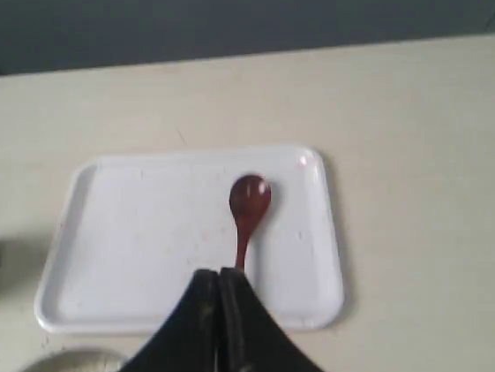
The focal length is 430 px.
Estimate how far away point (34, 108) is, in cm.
57.1
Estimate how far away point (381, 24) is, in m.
0.746
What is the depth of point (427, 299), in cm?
35.2
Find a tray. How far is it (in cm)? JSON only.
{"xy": [147, 219], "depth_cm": 43.2}
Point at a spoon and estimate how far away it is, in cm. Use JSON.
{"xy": [250, 196], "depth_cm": 41.6}
